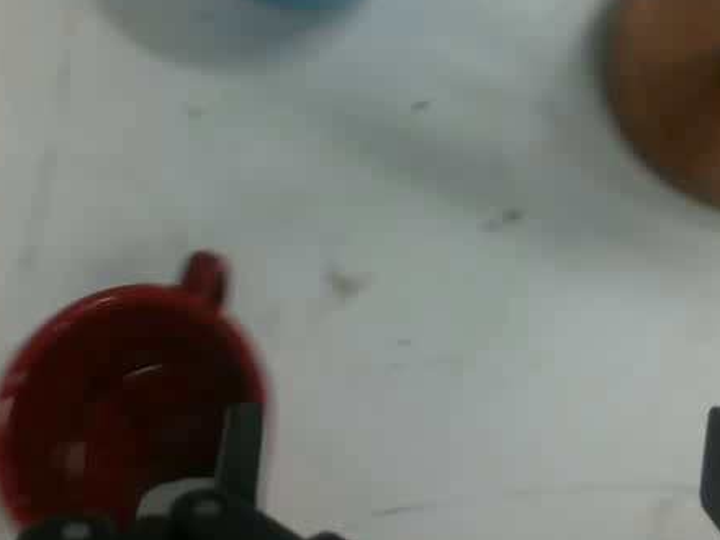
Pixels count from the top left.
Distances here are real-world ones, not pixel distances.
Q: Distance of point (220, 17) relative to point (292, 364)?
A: 184 millimeters
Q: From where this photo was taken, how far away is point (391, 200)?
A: About 470 millimeters from the camera.
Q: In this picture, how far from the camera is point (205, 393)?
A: Its depth is about 413 millimeters.
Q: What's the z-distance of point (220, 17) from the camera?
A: I'd estimate 498 millimeters.
